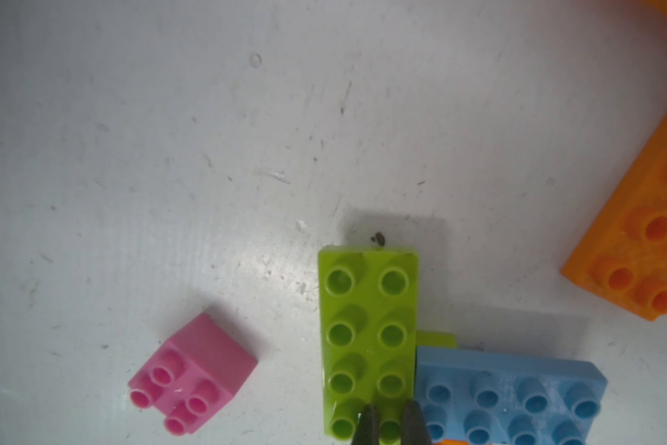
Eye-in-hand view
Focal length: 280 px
1. After a 90-degree clockwise rotation of the image, is the lime green brick at (x=366, y=334) positioned below or above the blue brick at (x=511, y=398)?
above
2. Hit the blue brick at (x=511, y=398) from its right side, as seen in the image: would it move toward the picture's middle?
yes
